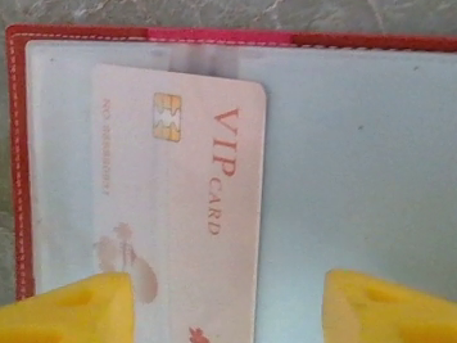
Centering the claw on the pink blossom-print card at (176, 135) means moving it 0.5 inches left and 0.4 inches up.
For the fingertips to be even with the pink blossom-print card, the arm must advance 1.6 inches.
